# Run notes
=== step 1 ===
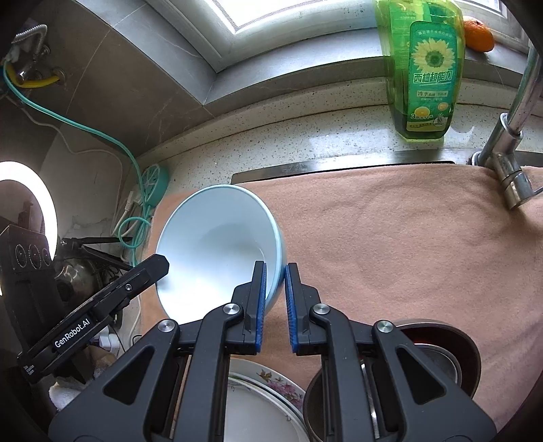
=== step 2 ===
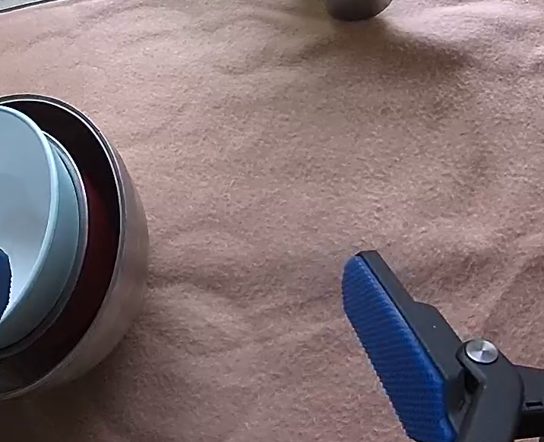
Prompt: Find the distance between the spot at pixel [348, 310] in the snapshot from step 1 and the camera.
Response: 18.3 centimeters

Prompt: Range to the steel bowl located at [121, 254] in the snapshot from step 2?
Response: 16.3 centimeters

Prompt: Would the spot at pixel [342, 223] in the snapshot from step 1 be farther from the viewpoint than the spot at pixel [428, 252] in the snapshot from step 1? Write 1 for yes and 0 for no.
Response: 1

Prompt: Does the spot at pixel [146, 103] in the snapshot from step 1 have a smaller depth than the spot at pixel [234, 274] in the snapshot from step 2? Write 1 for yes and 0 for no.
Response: 0

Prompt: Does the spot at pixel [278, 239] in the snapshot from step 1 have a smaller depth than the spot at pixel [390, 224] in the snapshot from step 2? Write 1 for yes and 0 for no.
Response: 1

